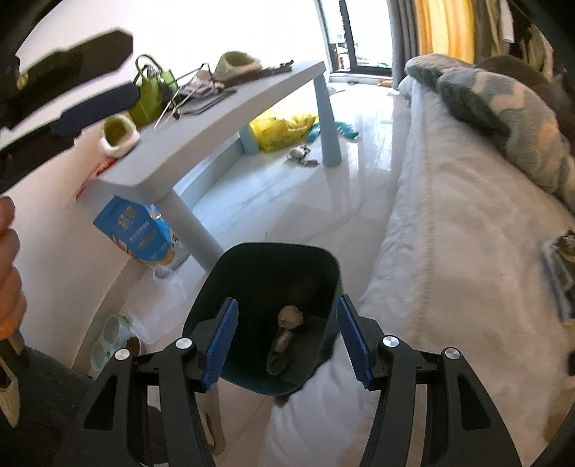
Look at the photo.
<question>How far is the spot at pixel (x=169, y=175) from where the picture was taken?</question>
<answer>Depth: 11.8 in.</answer>
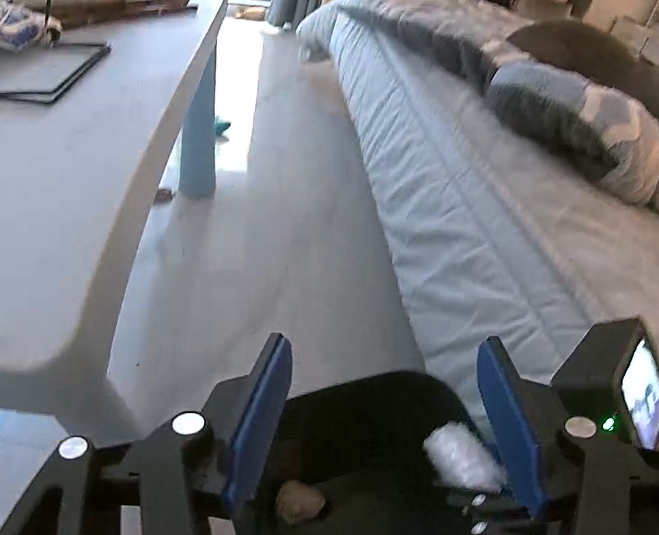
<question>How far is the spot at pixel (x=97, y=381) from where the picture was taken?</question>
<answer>Depth: 7.4 in.</answer>
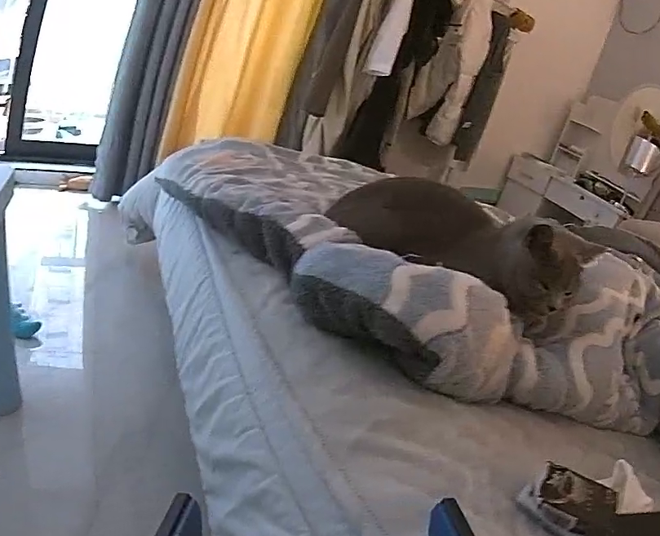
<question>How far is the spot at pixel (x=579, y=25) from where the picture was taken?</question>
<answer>Depth: 92.5 in.</answer>
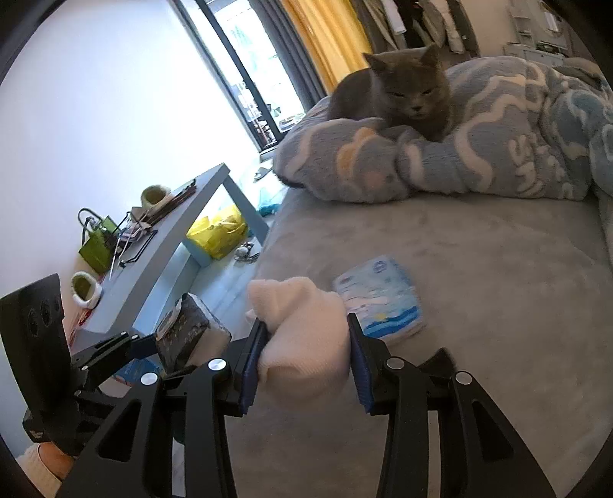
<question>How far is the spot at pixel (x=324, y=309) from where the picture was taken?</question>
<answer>Depth: 3.9 in.</answer>
